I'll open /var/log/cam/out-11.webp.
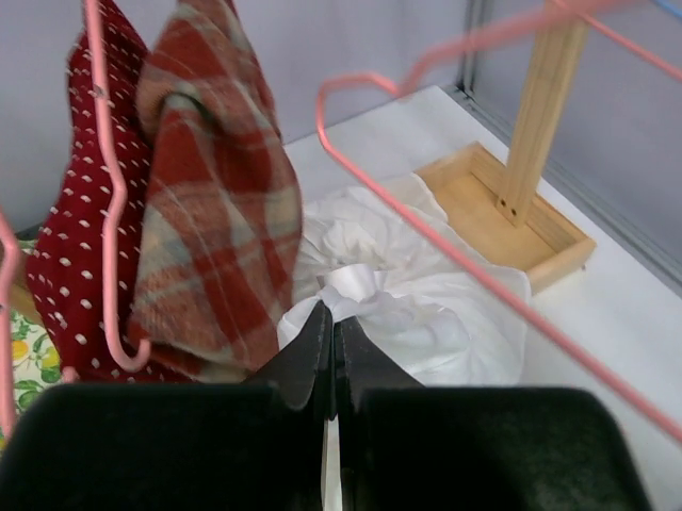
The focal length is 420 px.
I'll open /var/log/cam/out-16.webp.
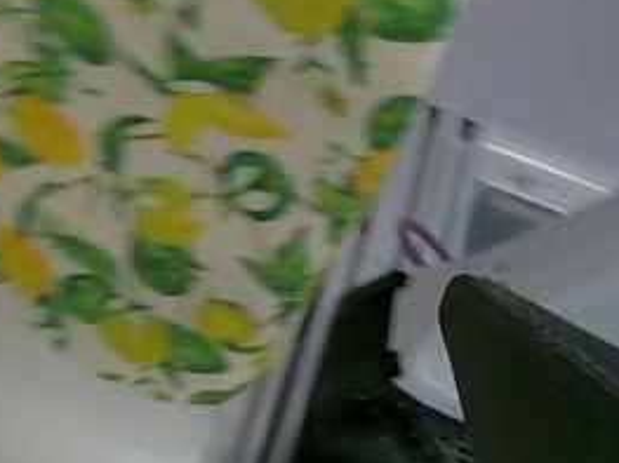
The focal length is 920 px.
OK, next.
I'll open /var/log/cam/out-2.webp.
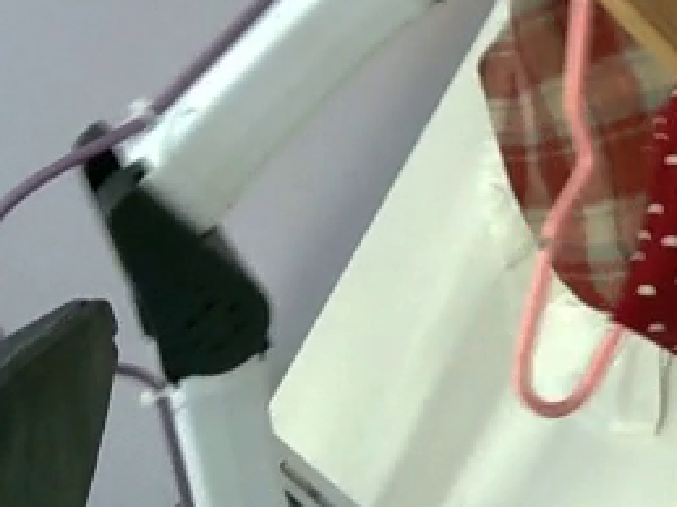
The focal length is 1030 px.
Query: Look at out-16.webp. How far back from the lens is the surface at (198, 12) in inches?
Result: 7.2 inches
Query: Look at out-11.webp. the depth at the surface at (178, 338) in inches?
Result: 8.1 inches
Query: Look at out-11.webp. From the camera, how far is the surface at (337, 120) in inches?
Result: 30.7 inches
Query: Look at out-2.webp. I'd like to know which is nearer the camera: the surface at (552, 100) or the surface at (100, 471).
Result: the surface at (552, 100)
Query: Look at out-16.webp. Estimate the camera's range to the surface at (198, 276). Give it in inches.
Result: 9.2 inches
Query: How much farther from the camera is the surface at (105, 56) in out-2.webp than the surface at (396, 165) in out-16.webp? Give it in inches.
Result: 6.9 inches
